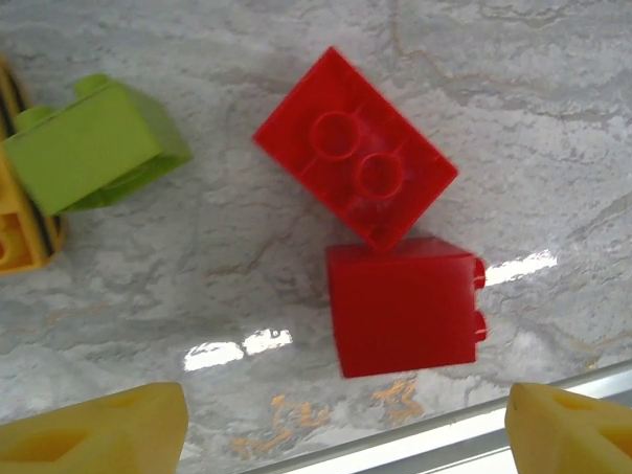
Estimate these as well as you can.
fingertip-to-red lego at [336, 135] displacement:
left 0 in, then up 2 in, then forward 2 in
the green lego at [82, 156] left-right relation to gripper:
left
vertical error from the gripper's centerline to the green lego at [82, 156], wrist view:
up 2 in
